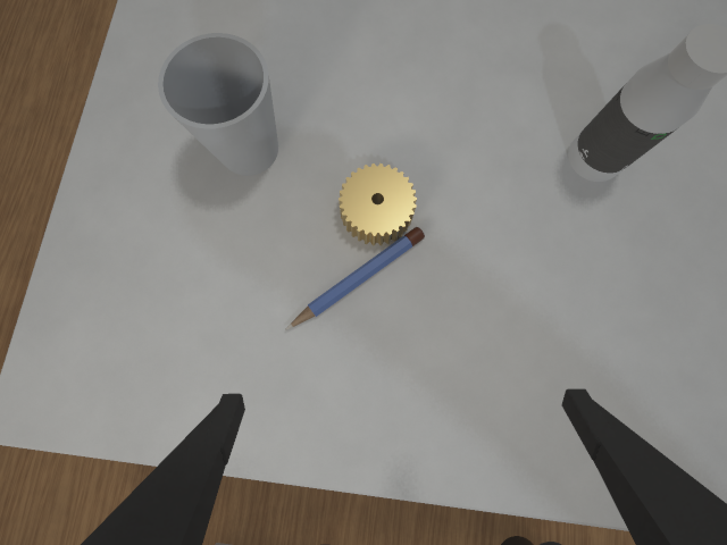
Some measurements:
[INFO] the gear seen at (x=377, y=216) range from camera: 11.4 in
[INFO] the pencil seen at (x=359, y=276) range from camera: 11.6 in
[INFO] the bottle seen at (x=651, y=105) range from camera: 9.5 in
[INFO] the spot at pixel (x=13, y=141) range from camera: 42.6 in
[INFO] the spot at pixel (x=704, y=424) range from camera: 11.1 in
